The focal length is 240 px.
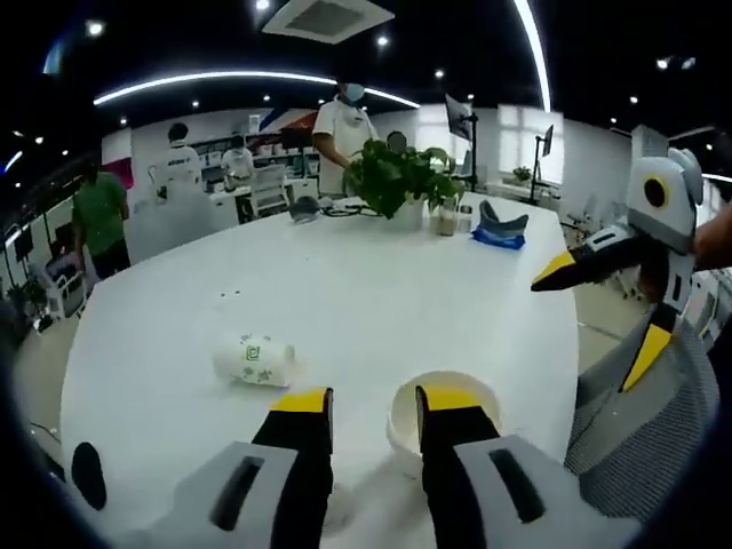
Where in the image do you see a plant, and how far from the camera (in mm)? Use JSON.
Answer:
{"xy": [400, 177], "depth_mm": 661}

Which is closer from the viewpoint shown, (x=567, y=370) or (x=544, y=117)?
(x=567, y=370)

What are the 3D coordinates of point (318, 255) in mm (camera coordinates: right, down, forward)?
(-140, -48, 624)

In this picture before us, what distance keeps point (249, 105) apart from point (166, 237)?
536.7cm

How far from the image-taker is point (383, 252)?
638mm

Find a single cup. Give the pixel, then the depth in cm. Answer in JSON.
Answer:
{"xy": [254, 359], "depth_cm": 22.9}

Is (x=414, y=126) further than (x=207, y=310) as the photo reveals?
Yes

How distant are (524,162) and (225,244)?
5411 millimetres

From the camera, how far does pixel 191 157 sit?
5.098 ft

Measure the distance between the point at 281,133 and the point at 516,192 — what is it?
3.877 metres

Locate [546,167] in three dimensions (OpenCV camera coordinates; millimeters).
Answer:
(3584, -2187, 3673)

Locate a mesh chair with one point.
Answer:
(641, 435)

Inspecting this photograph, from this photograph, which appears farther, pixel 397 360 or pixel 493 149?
pixel 493 149

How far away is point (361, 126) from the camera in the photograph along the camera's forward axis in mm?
1513

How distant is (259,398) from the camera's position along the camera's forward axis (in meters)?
0.238

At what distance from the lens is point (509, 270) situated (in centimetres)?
53.2

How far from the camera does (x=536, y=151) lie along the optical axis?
2.125m

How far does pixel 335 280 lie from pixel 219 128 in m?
5.556

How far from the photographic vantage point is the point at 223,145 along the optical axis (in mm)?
3876

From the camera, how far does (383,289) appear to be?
1.525 feet
